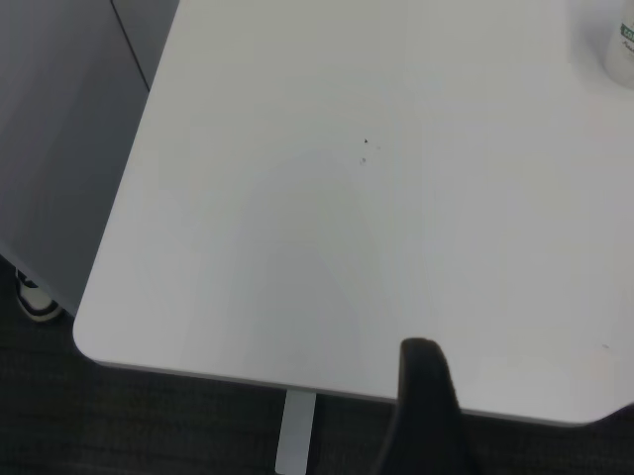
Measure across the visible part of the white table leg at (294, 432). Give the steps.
Real size ~ 6.2 cm
Edges: (281, 431), (310, 435)
Apparent size = sqrt((310 - 281)**2 + (435 - 431)**2) = 29 px
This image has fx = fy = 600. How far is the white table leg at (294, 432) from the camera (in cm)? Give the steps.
Depth = focal length * real size / apparent size = 600 * 6.2 / 29 = 128.3 cm
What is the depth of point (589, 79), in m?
0.590
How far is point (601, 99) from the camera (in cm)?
57.9
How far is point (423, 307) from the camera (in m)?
0.492
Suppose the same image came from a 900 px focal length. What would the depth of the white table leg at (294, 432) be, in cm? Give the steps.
Depth = focal length * real size / apparent size = 900 * 6.2 / 29 = 192.4 cm
